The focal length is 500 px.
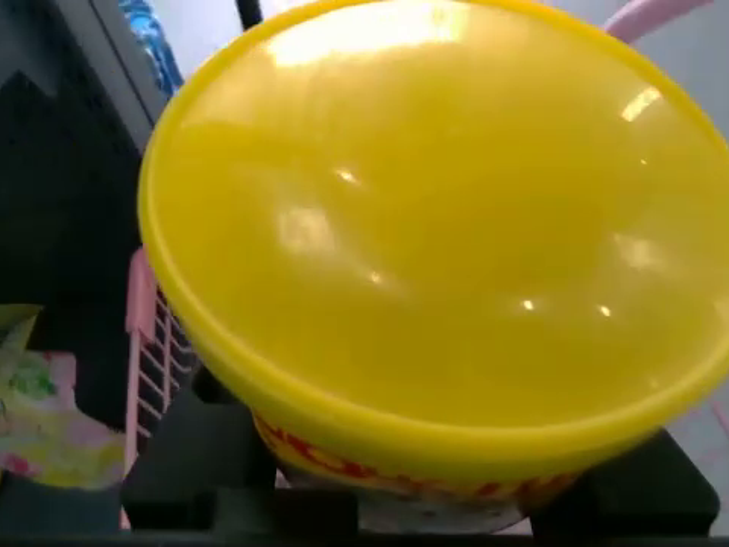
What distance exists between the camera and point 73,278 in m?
0.58

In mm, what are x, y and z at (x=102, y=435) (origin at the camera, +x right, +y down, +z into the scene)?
(-230, 142, 428)

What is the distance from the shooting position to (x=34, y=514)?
49.3 centimetres

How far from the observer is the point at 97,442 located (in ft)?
1.42

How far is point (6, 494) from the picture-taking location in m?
0.50

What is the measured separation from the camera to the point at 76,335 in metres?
0.59

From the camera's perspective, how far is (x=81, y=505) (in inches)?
19.52

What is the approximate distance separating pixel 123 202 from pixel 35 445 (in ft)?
0.78

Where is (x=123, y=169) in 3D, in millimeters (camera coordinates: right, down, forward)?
(-220, -94, 447)

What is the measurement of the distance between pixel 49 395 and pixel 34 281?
0.26m

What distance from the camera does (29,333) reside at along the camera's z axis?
58.9 centimetres

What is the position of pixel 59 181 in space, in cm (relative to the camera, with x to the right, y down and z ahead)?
(-28.5, -8.6, 45.6)

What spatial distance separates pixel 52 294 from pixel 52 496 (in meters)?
0.23

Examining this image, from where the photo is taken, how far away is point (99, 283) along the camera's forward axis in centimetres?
59.5

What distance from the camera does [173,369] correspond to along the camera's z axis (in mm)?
431

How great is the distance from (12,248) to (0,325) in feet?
0.43
